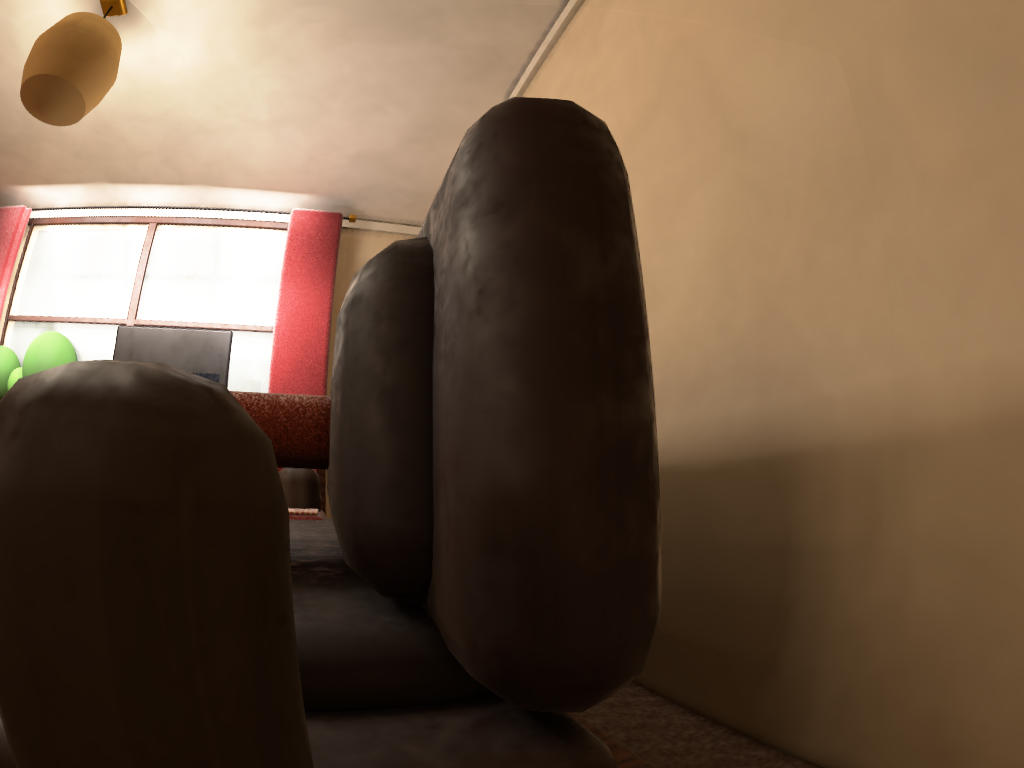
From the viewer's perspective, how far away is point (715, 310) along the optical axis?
112.3 cm

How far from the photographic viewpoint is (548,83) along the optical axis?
2.12m

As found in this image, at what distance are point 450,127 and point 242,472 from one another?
3171 millimetres

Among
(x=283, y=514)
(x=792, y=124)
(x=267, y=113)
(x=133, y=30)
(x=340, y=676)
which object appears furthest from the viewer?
(x=267, y=113)

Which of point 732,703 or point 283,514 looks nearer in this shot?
point 283,514

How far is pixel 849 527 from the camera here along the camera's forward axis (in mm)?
731

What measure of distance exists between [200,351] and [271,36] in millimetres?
1871

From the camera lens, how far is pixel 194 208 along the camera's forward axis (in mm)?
3191

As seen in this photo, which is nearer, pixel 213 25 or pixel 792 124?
pixel 792 124

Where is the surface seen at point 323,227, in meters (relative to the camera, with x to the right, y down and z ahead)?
(-1.490, -1.237, 3.486)

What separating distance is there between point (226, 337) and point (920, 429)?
315.1 cm

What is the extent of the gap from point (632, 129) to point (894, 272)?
107.3 centimetres

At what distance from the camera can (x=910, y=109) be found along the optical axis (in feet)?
1.90

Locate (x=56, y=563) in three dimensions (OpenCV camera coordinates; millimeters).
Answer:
(-203, 80, 136)

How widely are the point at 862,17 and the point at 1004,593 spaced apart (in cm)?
112.0

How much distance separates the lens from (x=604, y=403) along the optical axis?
40.4cm

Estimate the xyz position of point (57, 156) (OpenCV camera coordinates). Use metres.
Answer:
(-3.481, -1.742, 2.224)

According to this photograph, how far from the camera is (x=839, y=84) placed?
0.72 metres

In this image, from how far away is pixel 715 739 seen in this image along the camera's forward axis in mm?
863

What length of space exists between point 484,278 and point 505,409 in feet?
0.41

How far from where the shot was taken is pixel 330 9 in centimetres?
180.2

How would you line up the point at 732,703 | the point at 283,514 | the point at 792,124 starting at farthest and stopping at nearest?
the point at 732,703, the point at 792,124, the point at 283,514

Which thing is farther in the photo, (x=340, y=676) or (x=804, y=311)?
(x=804, y=311)
